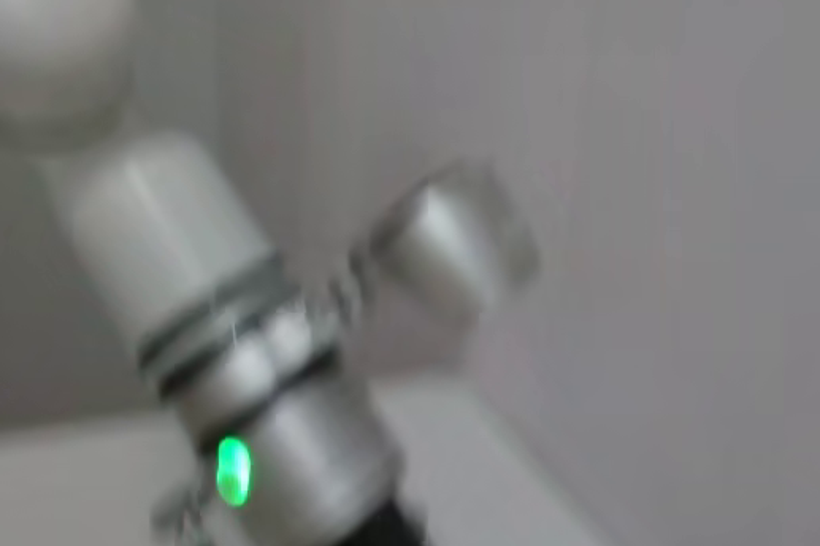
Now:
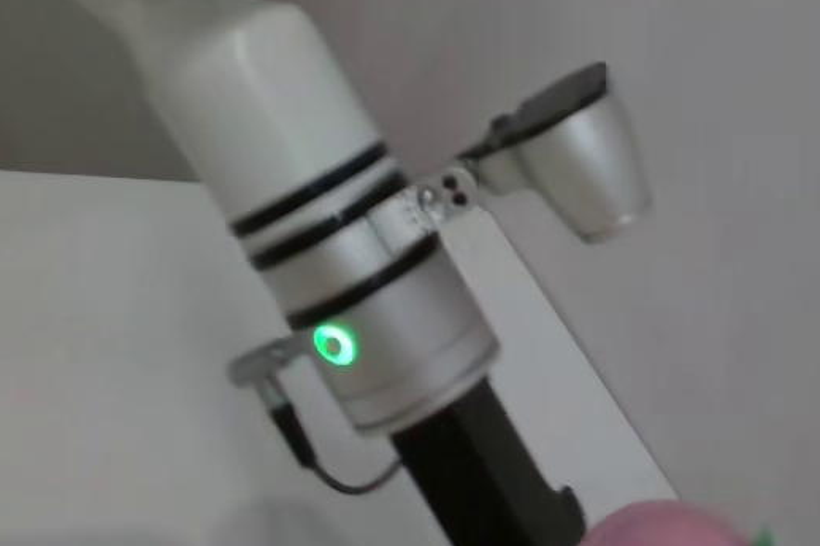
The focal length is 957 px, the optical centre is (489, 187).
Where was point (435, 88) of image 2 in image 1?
[392, 314]
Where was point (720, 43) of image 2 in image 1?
[619, 215]
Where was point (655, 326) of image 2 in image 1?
[631, 495]
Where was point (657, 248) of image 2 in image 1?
[614, 417]
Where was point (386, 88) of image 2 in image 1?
[350, 325]
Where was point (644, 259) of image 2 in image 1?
[606, 431]
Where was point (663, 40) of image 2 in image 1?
[573, 223]
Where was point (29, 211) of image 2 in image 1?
[10, 507]
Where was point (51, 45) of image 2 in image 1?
[31, 354]
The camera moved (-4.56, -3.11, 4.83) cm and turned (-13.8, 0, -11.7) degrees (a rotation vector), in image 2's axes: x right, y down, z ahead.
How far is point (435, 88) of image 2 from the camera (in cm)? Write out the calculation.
Same point in image 1: (392, 314)
Lens distortion: small
With the camera's turn undone = (392, 314) rotated by (13.8, 0, 11.7) degrees = (392, 62)
Disparity in x = 392 - 435 = -43 px
Pixels from centre = 392 - 489 = -97 px
Depth = (focal length * move right - pixels from centre * move ahead) / disparity = (957 * (-4.56) - (-97) * 4.83) / (-43) = (-4363.92 - (-468.51)) / (-43) = -3895.41 / (-43) = 90.6 cm
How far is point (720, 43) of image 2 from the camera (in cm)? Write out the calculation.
Same point in image 1: (619, 215)
Lens distortion: small
With the camera's turn undone = (619, 215) rotated by (13.8, 0, 11.7) degrees = (637, 10)
Disparity in x = 637 - 720 = -83 px
Pixels from centre = 637 - 489 = 148 px
Depth = (focal length * move right - pixels from centre * move ahead) / disparity = (957 * (-4.56) - 148 * 4.83) / (-83) = (-4363.92 - 714.84) / (-83) = -5078.76 / (-83) = 61.2 cm
